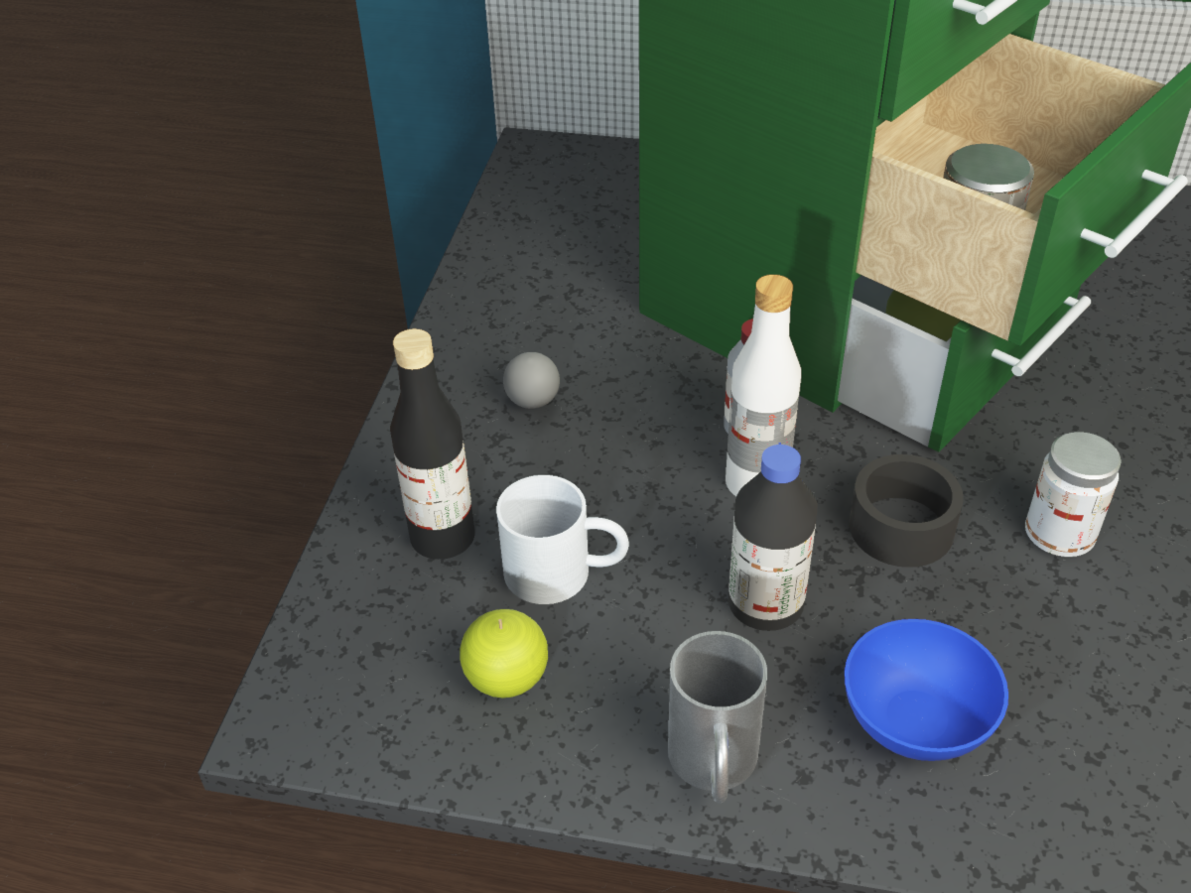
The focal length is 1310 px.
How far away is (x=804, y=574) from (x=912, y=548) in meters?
0.123

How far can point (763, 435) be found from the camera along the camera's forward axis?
1.164m

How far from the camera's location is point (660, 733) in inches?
41.22

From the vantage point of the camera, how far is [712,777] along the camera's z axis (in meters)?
0.986

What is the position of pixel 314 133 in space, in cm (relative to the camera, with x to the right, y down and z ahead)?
(-71.2, -79.3, 331.4)

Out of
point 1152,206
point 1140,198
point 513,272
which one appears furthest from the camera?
point 513,272

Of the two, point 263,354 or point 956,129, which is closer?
point 956,129

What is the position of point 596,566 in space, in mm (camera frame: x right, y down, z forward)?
(1, 105, 1150)

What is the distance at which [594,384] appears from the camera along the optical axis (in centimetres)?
135.1

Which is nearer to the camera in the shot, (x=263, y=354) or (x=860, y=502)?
(x=860, y=502)

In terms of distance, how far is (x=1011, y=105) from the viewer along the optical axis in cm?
130.1

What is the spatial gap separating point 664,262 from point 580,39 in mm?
410

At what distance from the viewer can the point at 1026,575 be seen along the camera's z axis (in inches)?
45.46

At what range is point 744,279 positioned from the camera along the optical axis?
129.1cm

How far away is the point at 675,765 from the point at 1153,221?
93.8cm

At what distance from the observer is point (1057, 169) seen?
130.5 centimetres

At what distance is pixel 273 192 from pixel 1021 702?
97.70 inches
